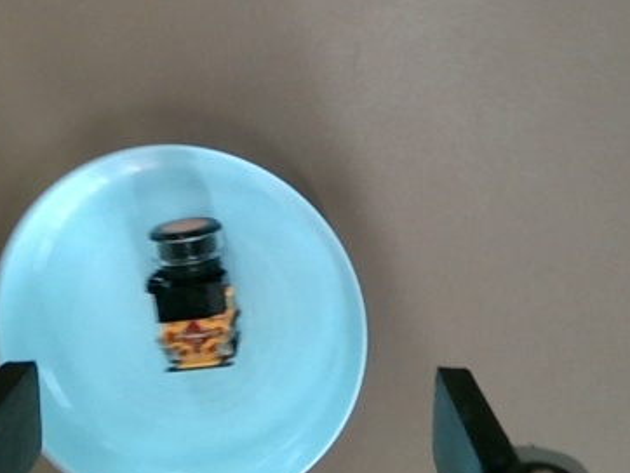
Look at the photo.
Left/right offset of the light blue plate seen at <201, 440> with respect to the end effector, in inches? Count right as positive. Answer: -1.3
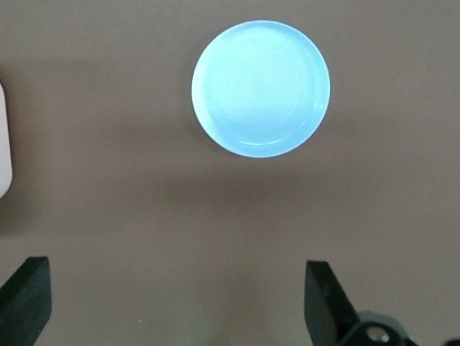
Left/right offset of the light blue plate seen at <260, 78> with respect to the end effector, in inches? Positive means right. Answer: +3.3
